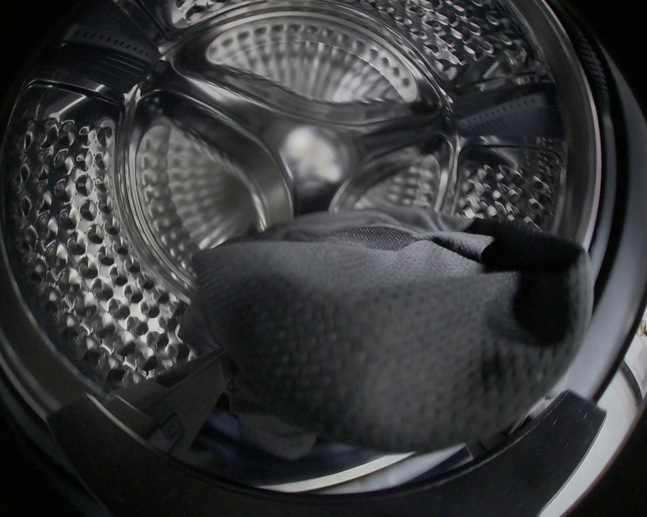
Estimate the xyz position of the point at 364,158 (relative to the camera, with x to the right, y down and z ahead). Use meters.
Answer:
(0.049, -0.116, 0.182)

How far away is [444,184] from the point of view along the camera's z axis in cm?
25.0

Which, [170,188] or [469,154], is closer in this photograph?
[170,188]

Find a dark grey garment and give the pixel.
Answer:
(378, 337)

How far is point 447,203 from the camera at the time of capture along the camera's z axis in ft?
0.849

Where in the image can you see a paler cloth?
[270, 432]

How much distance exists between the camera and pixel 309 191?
0.181m

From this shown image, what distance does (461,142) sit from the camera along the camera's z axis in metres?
0.204

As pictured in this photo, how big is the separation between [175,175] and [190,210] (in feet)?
0.155

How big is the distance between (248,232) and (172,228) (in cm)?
9.9

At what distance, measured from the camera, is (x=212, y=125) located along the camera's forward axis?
0.462 feet

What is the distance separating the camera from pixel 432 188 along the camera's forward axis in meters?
0.260

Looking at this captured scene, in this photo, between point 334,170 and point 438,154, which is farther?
point 438,154

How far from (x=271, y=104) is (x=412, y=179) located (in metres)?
0.218

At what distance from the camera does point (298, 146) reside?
16.0 cm

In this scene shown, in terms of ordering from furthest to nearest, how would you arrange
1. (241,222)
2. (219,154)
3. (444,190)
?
(444,190) → (241,222) → (219,154)

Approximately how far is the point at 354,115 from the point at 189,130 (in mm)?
190

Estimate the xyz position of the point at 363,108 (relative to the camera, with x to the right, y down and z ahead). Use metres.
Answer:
(0.048, -0.177, 0.163)

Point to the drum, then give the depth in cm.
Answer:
(201,175), 16.7 cm

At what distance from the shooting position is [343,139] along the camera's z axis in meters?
0.167
